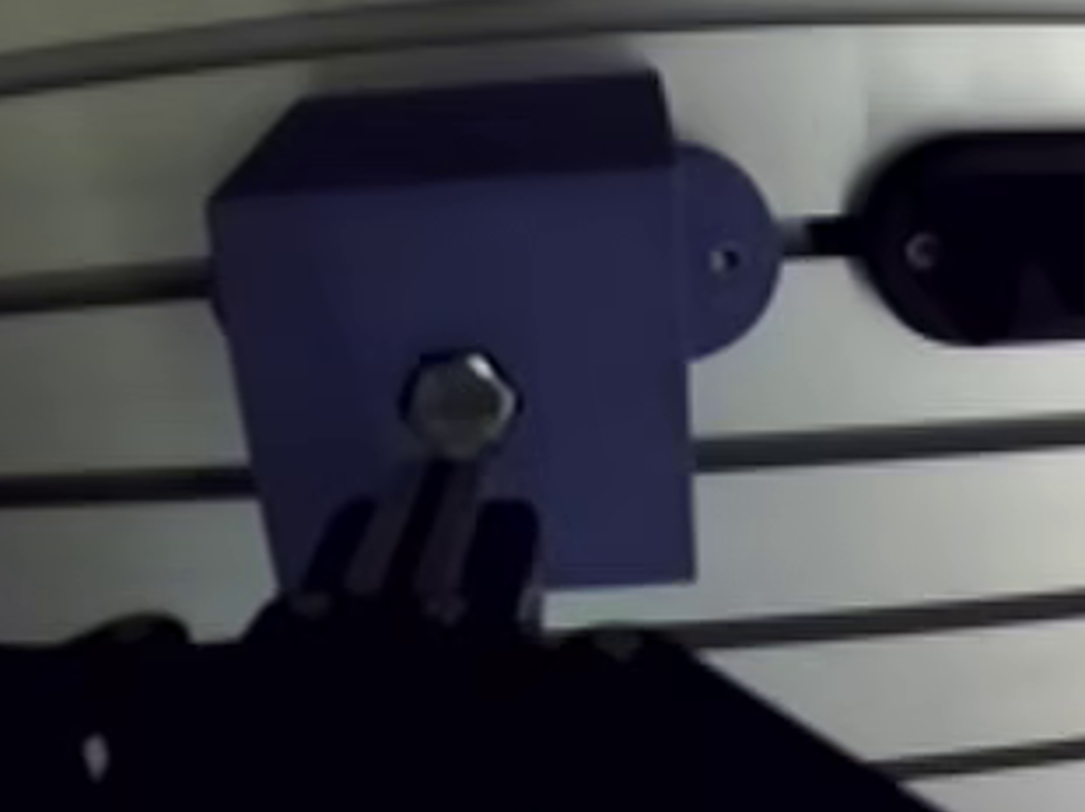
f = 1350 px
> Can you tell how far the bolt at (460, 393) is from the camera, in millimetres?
214 mm
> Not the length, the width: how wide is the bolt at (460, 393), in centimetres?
1.7 cm
